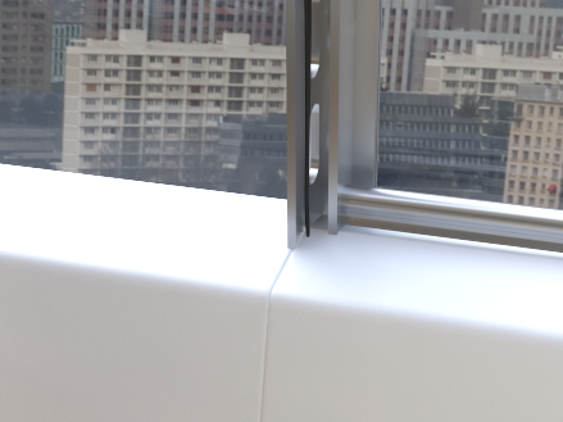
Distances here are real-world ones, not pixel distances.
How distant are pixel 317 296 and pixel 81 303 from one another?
61cm

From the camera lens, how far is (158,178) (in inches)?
131

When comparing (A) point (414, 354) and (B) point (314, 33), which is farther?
(B) point (314, 33)

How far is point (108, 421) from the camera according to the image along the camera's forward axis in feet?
9.59

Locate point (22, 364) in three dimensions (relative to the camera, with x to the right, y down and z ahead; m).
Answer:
(-0.68, 0.40, 2.96)

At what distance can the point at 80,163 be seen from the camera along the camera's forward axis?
3368 millimetres

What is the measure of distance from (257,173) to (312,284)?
1.79 feet

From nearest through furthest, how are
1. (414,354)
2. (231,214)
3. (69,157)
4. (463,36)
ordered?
(414,354)
(463,36)
(231,214)
(69,157)

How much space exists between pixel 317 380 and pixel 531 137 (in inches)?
32.8

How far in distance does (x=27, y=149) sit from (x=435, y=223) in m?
1.27

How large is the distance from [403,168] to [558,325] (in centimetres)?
67

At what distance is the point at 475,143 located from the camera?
299 cm

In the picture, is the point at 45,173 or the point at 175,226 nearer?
the point at 175,226

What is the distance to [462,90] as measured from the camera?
293 cm

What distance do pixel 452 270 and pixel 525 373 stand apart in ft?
1.08

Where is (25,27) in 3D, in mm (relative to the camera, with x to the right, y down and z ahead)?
(-733, -524, 3204)

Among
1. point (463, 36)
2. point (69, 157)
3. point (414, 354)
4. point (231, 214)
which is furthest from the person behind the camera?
point (69, 157)

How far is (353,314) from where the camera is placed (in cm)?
269

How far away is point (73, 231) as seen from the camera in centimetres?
300

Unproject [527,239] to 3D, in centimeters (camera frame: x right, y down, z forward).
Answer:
(62, 7, 289)

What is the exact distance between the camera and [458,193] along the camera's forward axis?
121 inches

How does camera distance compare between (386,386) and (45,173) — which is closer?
(386,386)

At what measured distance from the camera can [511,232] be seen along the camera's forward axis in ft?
9.49
